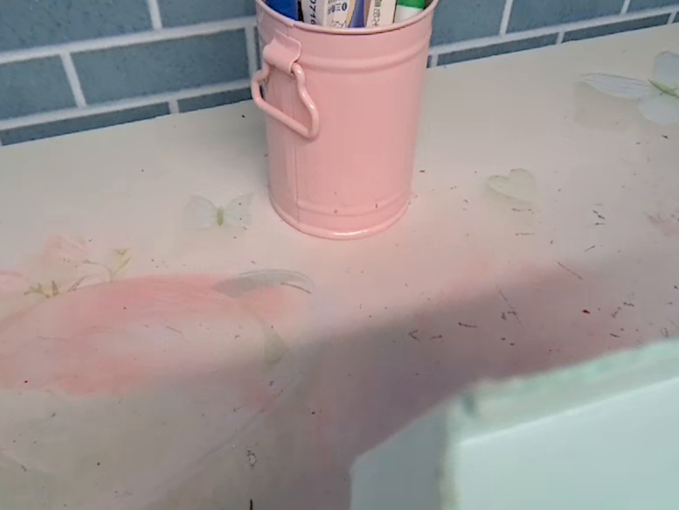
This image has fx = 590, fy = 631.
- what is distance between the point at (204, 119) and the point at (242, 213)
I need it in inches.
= 4.3
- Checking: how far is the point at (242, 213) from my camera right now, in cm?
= 39.5
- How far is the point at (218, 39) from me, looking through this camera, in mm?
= 470
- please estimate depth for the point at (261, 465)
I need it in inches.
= 10.5
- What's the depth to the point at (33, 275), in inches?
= 14.0
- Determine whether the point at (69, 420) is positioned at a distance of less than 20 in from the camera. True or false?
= true
